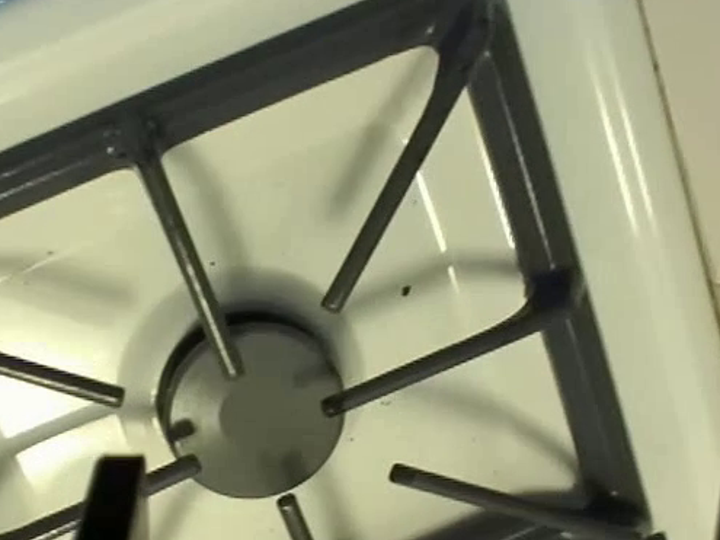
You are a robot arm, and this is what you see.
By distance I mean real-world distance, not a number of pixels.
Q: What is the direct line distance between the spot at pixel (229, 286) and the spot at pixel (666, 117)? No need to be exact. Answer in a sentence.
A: Between the spot at pixel (229, 286) and the spot at pixel (666, 117), the distance is 17 cm.
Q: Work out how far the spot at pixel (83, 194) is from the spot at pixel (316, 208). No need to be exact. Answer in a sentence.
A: A string stretched from the spot at pixel (83, 194) to the spot at pixel (316, 208) would measure 9 cm.
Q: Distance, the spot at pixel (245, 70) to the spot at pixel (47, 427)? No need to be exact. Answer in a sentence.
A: The distance from the spot at pixel (245, 70) to the spot at pixel (47, 427) is 15 cm.
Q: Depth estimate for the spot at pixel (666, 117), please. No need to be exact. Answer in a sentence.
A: The depth of the spot at pixel (666, 117) is 40 cm.
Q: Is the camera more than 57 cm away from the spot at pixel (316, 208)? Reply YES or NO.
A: NO
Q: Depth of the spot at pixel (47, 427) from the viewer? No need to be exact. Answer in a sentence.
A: From the lens, the spot at pixel (47, 427) is about 39 cm away.
